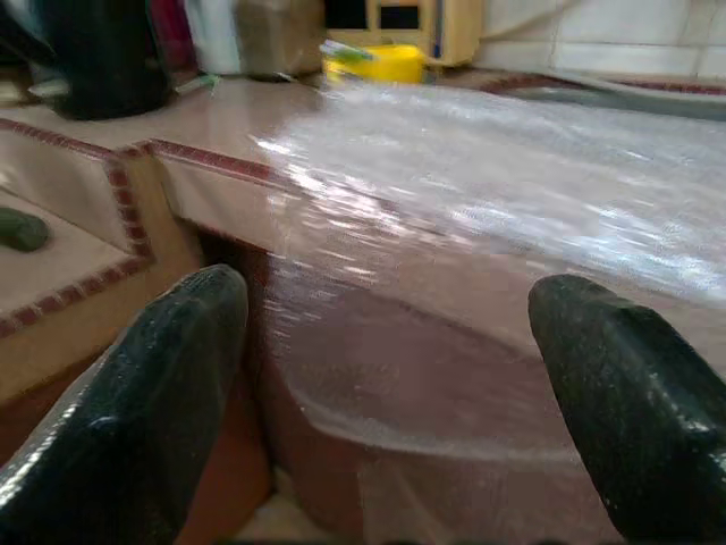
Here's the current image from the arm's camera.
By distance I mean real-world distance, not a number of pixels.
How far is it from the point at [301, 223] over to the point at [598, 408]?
roughly 11.5 inches
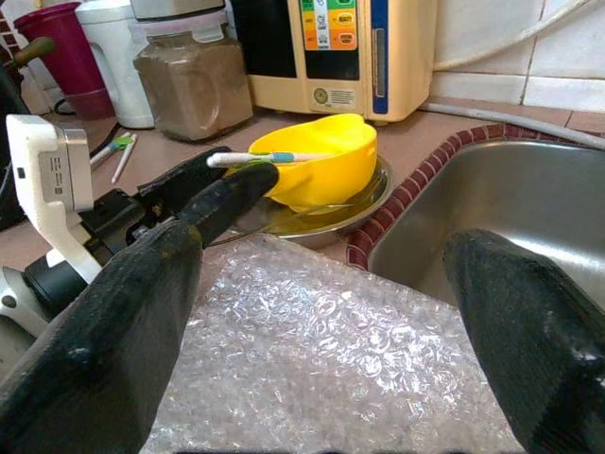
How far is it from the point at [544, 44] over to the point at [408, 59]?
roughly 7.0 inches
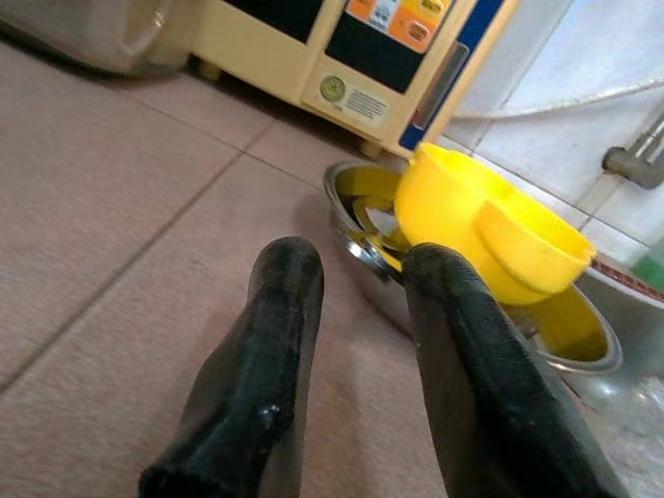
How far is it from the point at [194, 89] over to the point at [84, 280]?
roughly 9.2 inches
